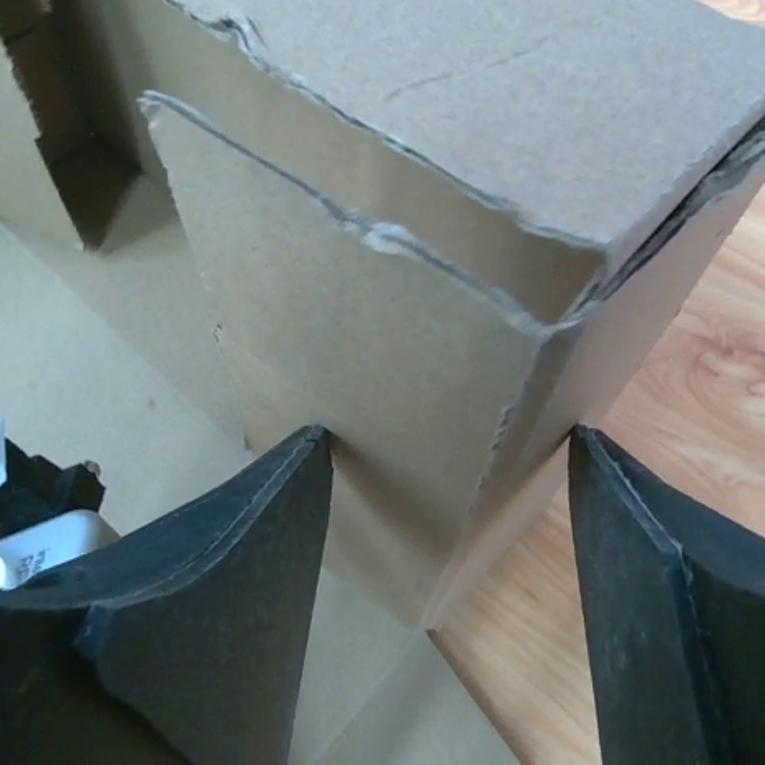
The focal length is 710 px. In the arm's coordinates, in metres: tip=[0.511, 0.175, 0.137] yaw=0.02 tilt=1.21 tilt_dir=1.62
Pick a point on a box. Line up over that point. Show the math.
Box: at (465, 150)
Where the gripper would land: (417, 448)
Gap right in the picture ≈ 0.015 m
Gap up in the picture ≈ 0.020 m
Picture right, in the arm's axes = (cos(yaw), sin(yaw)) = (cos(0.02), sin(0.02)) = (1.000, 0.020)
Picture up, in the arm's axes = (-sin(yaw), cos(yaw)) = (-0.020, 1.000)
Move = gap right · picture right + gap up · picture up = 0.015 · (1.000, 0.020) + 0.020 · (-0.020, 1.000) = (0.015, 0.020) m
New position = tip + move = (0.511, 0.175) + (0.015, 0.020) = (0.526, 0.195) m
Distance to move = √(0.015² + 0.020²) = 0.025 m
Lined up before the move (within 0.02 m)? 0.025 ≥ 0.02, so no
